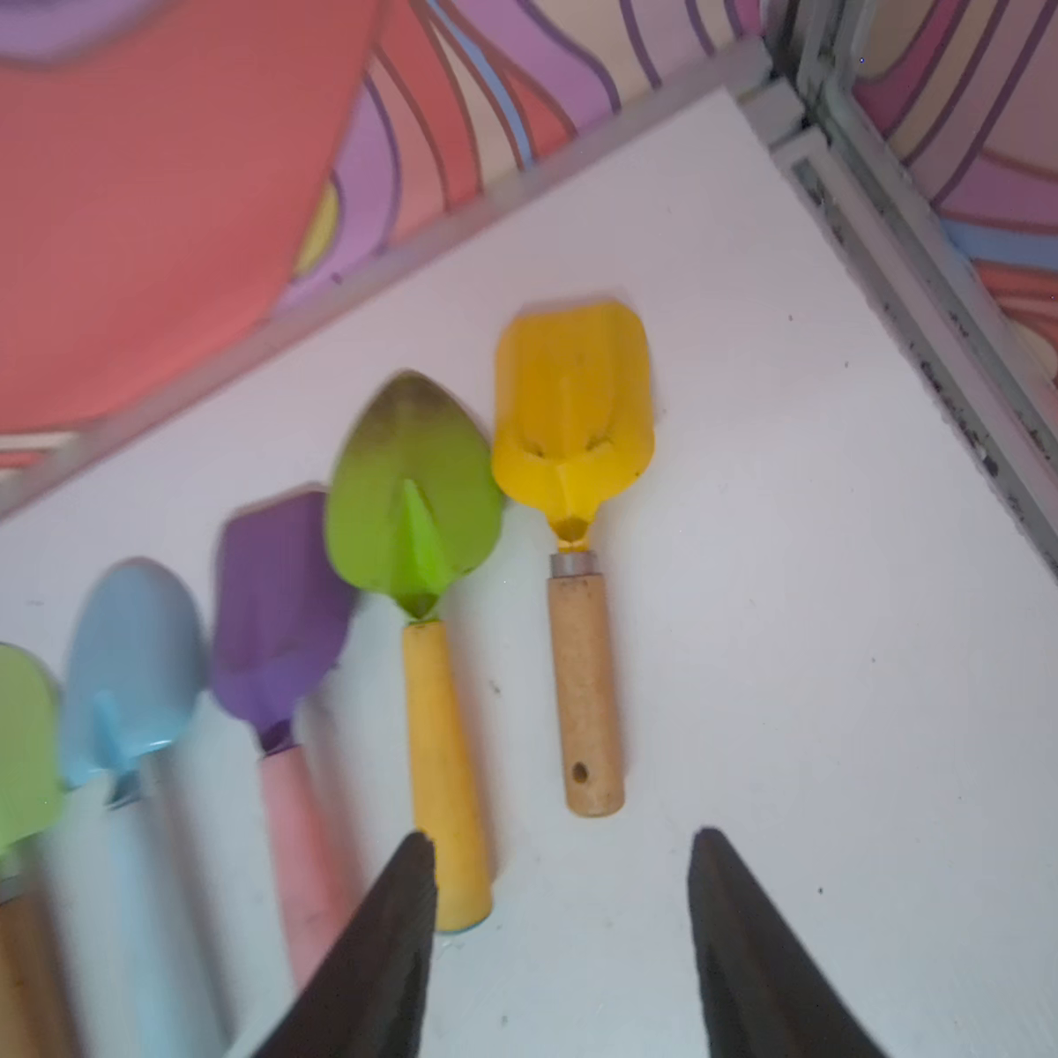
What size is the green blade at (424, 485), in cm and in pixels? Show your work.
Real size ≈ 8.0 cm
Opposite edges: (365, 590), (465, 413)
Size in the image = √((465 − 365)² + (590 − 413)²) = 203 px
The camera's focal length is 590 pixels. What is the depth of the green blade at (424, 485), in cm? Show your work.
Distance = focal length × real size / size in the image = 590 × 8.0 / 203 = 23.3 cm
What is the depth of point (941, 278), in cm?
27.8
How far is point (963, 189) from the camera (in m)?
0.261
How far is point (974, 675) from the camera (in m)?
0.214
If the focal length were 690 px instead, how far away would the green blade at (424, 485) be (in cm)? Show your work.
Distance = focal length × real size / size in the image = 690 × 8.0 / 203 = 27.2 cm
